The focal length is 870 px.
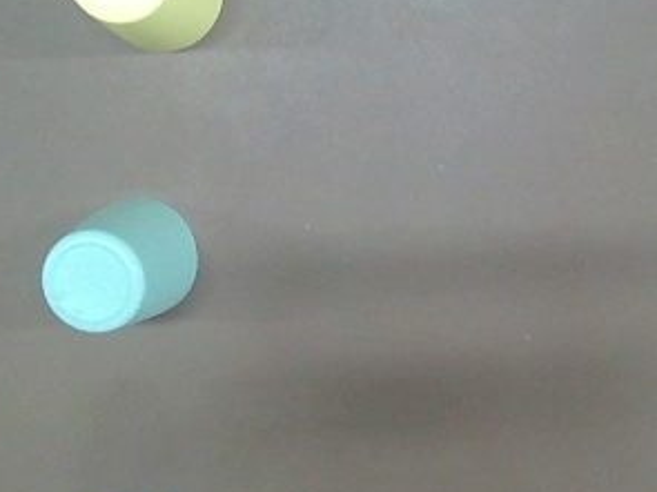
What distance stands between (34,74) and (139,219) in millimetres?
119

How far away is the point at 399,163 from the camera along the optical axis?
1.736ft

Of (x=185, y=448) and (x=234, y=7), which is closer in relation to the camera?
(x=234, y=7)

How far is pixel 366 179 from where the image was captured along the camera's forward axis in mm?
532

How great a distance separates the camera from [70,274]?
46.8cm

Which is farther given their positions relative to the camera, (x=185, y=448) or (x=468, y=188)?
(x=185, y=448)

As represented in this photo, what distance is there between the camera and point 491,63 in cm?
51.4

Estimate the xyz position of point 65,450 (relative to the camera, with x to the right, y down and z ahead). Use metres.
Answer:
(-0.171, 0.134, 0.578)

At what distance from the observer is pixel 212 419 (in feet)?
1.854

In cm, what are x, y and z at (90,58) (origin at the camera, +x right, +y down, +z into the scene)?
(-14.4, -11.4, 53.6)

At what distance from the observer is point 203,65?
1.742 ft

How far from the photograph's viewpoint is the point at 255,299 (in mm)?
550

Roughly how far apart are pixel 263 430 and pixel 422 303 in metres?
0.132

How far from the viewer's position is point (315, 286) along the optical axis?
0.546 m

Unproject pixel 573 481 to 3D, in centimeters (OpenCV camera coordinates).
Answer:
(16.0, 15.4, 55.0)

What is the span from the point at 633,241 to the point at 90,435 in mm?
370

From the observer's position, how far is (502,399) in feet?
1.791

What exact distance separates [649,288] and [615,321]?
1.16 inches

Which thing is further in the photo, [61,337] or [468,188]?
[61,337]

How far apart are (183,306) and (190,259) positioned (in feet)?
0.118

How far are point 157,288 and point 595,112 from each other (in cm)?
27.9
